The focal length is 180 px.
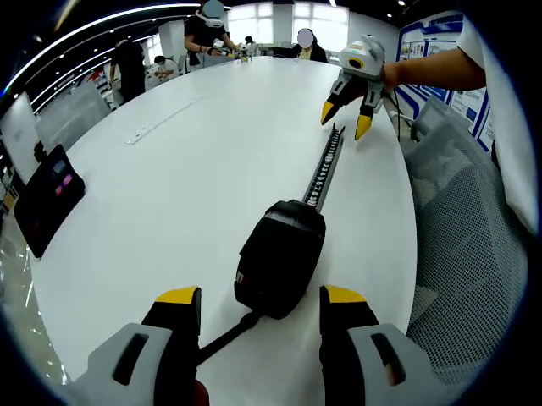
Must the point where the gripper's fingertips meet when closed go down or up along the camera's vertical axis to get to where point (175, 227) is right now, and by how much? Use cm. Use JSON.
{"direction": "up", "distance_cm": 3.2}

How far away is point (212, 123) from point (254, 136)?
11.9 centimetres

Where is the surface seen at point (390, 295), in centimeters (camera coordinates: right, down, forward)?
(13.6, 9.8, 14.4)

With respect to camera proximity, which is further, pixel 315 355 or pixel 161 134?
pixel 161 134

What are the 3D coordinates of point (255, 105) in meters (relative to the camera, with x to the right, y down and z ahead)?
(-0.029, -0.262, 0.414)

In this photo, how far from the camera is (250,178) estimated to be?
0.25 m

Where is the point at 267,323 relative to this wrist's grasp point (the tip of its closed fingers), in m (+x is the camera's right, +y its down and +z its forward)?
(-0.003, 0.046, 0.021)

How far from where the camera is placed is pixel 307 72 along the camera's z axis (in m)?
0.79

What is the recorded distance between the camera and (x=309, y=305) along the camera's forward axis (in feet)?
0.48

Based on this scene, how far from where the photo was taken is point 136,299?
0.454 ft

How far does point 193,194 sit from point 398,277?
0.915ft

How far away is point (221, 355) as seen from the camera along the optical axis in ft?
0.38

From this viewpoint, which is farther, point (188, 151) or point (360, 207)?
point (188, 151)

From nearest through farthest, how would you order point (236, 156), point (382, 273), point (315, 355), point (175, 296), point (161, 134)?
point (175, 296)
point (315, 355)
point (382, 273)
point (236, 156)
point (161, 134)

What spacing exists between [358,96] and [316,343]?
1.399 ft

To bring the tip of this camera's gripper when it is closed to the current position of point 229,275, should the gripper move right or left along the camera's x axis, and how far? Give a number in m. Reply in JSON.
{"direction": "left", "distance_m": 0.040}

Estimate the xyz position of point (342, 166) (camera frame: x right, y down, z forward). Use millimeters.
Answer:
(121, -64, 265)

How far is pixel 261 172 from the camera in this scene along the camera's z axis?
0.25 m

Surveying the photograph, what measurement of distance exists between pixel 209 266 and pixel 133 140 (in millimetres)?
397

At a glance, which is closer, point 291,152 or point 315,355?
point 315,355

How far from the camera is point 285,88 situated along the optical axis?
1.717 ft

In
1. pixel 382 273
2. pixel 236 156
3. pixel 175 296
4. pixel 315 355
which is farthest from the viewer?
pixel 236 156

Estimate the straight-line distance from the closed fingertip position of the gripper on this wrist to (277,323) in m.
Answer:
0.05

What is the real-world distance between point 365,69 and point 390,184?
0.21 metres

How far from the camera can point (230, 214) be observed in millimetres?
210

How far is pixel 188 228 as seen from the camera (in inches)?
7.73

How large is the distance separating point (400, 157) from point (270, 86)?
484 millimetres
